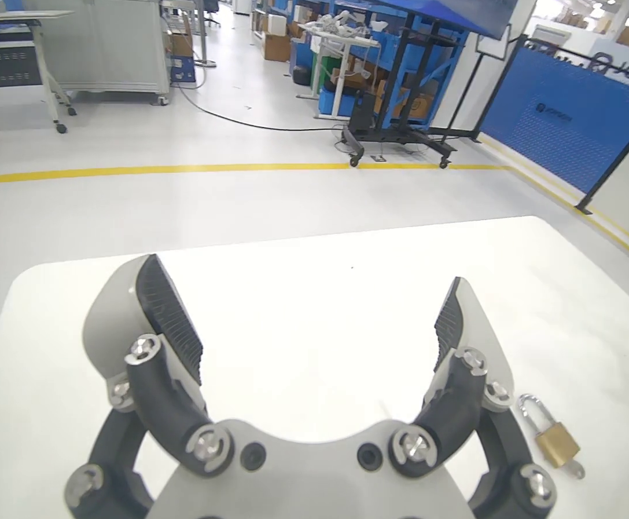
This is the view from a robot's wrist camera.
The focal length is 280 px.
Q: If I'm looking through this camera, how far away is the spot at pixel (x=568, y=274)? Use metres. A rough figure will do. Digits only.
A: 0.51
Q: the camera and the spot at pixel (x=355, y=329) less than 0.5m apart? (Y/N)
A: Y
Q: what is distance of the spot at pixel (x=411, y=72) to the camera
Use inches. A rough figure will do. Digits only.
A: 95
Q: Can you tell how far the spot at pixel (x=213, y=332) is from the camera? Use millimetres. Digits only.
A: 302
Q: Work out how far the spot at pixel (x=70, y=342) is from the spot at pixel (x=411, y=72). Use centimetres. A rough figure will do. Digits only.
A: 296
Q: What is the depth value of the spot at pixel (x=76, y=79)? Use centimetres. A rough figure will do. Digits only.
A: 212
